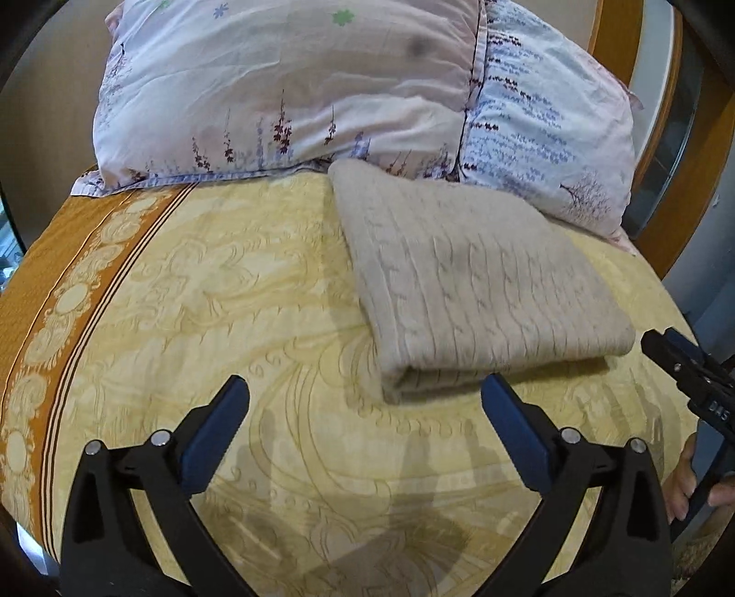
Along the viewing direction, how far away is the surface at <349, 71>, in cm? 23.3 cm
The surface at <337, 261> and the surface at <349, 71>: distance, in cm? 22.1 cm
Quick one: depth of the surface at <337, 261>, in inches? 8.4 in
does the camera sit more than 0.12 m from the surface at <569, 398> Yes
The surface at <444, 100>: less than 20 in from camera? Yes
